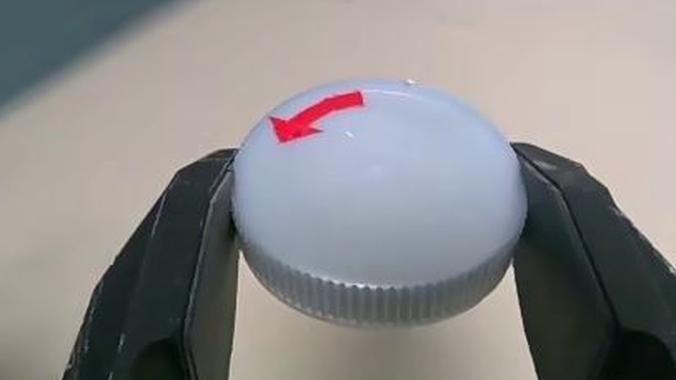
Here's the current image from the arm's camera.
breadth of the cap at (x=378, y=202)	0.049 meters.
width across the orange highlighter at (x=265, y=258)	Can't see any orange highlighter.
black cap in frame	NO.
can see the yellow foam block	NO.
